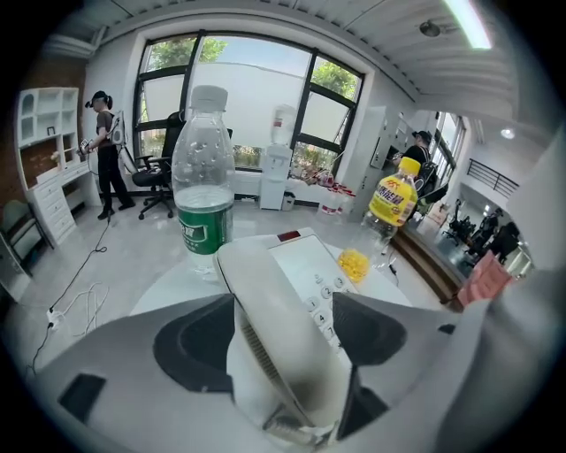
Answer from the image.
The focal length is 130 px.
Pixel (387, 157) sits 159 cm from the camera.
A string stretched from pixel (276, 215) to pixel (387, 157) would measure 191 cm.
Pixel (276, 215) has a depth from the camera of 181 cm.
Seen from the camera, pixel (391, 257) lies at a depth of 155 cm.
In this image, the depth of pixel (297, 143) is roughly 195 cm.
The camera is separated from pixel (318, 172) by 219 cm.
